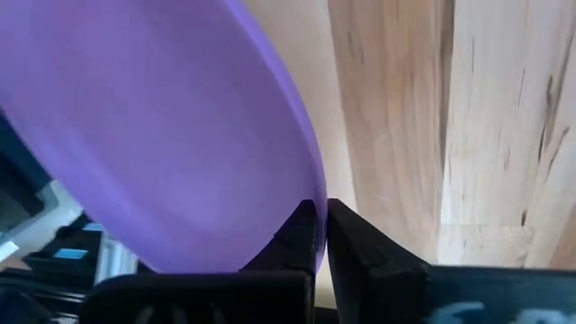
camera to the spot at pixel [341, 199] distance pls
16.7 cm
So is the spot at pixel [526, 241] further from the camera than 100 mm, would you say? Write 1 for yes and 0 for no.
1
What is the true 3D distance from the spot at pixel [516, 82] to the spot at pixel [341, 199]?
9.6 cm
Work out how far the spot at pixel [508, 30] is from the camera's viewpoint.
10.2 cm
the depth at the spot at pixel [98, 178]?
17.5 cm
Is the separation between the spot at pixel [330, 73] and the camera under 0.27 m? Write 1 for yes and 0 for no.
1
